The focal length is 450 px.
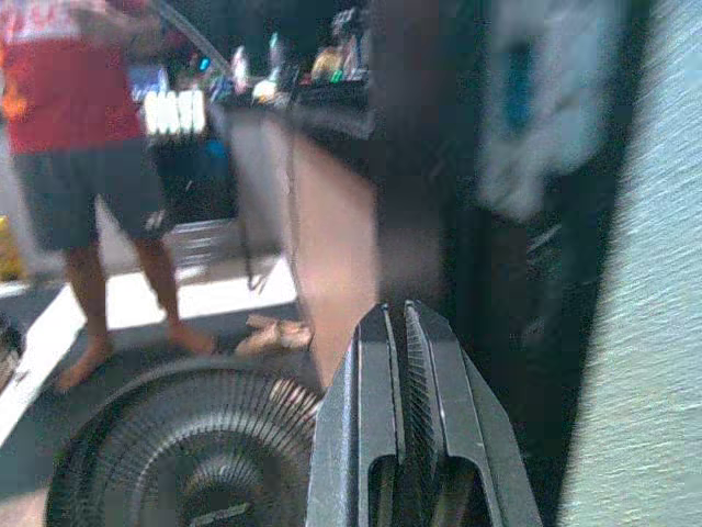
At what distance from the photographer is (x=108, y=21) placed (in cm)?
107.2

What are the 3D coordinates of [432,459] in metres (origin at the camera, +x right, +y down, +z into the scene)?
(0.013, 0.032, 0.071)

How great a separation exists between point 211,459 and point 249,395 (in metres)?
0.08

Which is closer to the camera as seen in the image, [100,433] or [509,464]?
[509,464]

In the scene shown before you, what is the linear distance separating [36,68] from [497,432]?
53.28 inches

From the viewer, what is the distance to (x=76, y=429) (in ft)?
1.45

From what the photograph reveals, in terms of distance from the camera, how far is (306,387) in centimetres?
44.7

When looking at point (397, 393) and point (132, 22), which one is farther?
point (132, 22)

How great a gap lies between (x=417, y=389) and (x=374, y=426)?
19 millimetres

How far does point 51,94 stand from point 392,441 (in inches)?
52.78

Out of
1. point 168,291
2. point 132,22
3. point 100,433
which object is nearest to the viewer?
point 100,433

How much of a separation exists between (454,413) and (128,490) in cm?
49.6

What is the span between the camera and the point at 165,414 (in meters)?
0.45

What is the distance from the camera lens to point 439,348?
0.09m

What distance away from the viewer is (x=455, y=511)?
7.1 cm

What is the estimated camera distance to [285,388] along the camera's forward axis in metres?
0.44

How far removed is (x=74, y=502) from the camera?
1.465ft

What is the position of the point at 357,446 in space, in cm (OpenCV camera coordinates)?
(0.1, 2.8, 6.8)

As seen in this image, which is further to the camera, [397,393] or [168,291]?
[168,291]

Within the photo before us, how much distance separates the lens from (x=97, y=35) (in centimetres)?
106.8

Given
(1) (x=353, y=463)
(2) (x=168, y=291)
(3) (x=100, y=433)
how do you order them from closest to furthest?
(1) (x=353, y=463)
(3) (x=100, y=433)
(2) (x=168, y=291)

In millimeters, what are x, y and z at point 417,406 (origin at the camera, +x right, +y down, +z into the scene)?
(12, 27, 83)
